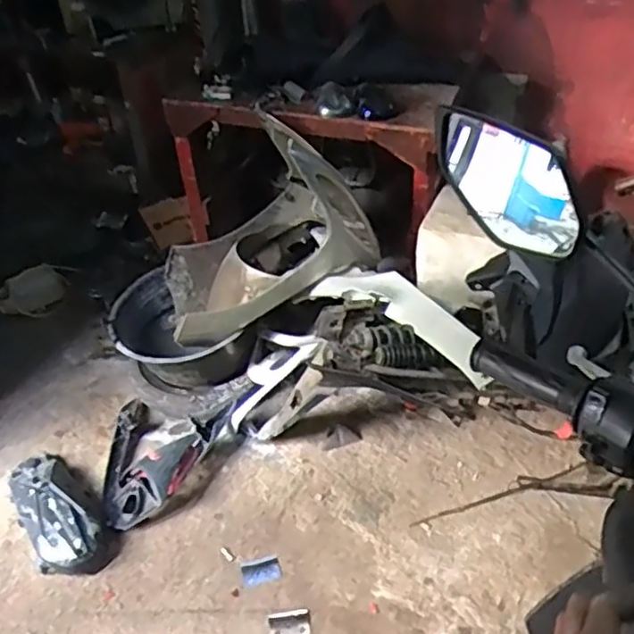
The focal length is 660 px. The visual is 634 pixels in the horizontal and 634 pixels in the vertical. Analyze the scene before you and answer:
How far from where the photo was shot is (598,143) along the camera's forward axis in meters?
2.106

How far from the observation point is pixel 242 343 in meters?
1.818

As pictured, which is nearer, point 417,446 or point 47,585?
point 47,585

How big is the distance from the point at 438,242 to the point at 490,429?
1.692 feet

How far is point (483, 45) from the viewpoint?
2.094 metres

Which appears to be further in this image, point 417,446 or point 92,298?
point 92,298

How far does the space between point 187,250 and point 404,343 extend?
2.608ft

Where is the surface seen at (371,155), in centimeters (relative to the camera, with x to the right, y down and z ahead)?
(17.6, -52.5, 215.9)

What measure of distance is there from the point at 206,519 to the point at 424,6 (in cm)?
162.4

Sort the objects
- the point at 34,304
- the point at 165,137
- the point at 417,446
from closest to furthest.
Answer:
the point at 417,446
the point at 34,304
the point at 165,137

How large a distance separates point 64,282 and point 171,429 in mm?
781

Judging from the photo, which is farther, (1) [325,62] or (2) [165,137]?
(2) [165,137]

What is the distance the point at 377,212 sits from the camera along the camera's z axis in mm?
2286

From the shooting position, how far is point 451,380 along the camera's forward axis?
1449mm

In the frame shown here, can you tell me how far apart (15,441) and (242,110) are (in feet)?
3.760

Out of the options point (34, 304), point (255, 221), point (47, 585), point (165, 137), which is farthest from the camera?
point (165, 137)

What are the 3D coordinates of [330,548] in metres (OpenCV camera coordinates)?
(0.032, 0.542, 1.551)

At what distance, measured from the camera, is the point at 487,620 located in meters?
1.406

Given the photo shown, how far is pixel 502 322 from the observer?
1.462 metres

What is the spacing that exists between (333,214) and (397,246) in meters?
0.676

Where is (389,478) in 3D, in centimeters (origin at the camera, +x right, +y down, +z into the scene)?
(18.6, 41.3, 169.8)

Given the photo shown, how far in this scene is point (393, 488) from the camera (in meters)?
1.671

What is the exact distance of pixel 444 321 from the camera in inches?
57.24
